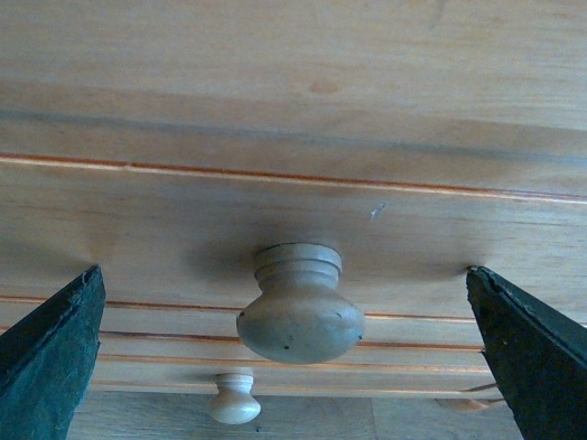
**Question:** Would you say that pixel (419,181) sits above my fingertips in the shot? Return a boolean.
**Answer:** True.

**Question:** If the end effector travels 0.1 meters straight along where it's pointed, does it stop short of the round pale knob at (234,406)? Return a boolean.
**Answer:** False

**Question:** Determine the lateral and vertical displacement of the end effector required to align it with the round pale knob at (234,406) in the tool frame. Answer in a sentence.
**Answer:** Slide 0.012 meters left and 0.139 meters down.

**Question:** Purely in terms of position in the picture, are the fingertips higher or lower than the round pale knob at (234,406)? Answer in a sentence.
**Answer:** The fingertips are higher in the picture.

